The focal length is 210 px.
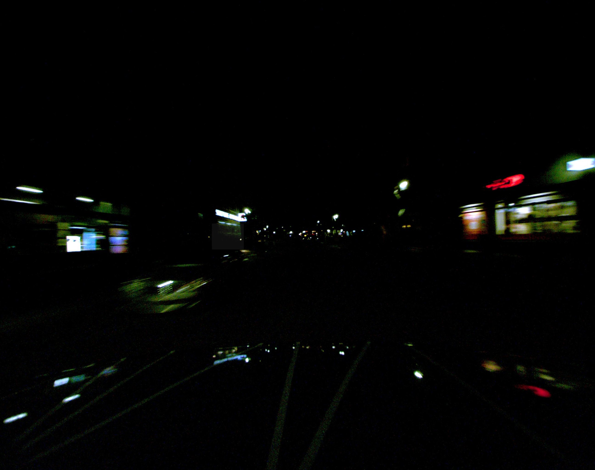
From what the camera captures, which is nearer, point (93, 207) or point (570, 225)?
point (93, 207)

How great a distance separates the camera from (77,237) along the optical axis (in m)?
8.28

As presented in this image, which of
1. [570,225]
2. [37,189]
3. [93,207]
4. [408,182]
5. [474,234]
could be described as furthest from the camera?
[408,182]

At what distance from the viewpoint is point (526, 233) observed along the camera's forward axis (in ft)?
38.8

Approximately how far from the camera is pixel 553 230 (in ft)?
35.3

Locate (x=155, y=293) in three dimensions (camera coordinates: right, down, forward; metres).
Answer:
(-2.70, 1.06, 3.95)

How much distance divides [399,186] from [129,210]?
20599mm

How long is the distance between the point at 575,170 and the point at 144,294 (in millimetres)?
15747

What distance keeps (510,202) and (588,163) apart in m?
5.88

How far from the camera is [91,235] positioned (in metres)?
7.47

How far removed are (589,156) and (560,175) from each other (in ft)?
3.52

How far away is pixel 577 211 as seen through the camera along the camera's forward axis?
9204 mm

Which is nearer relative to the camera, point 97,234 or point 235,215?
point 97,234

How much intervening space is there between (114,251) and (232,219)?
14517 millimetres

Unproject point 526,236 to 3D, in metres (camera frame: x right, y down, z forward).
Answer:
(12.46, -0.05, 11.41)

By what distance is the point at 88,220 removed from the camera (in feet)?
24.0

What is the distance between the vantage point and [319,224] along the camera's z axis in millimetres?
43187

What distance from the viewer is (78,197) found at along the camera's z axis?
6.97m

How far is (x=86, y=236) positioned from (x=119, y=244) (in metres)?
1.60

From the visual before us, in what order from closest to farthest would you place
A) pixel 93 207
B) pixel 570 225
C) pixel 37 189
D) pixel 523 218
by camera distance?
1. pixel 37 189
2. pixel 93 207
3. pixel 570 225
4. pixel 523 218

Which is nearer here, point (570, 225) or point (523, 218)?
point (570, 225)

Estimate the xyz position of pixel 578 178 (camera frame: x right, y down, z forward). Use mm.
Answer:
(12261, -2573, 9168)

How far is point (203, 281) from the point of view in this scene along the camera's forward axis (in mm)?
4380
